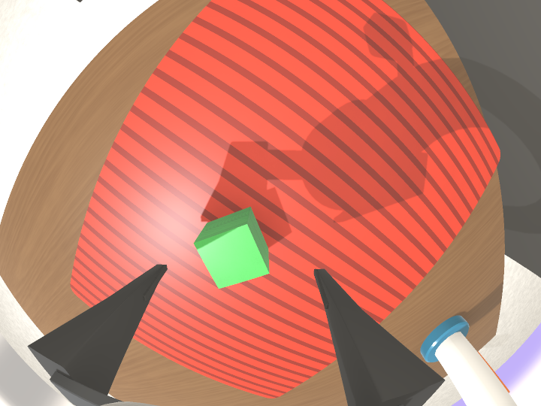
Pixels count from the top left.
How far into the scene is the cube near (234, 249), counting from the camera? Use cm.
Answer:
15.5
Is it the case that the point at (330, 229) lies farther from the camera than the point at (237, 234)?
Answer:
Yes
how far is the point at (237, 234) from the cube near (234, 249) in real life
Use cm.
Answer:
1.1
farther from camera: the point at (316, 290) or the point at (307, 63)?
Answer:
point at (316, 290)
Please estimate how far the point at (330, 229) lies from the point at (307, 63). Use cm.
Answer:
14.2
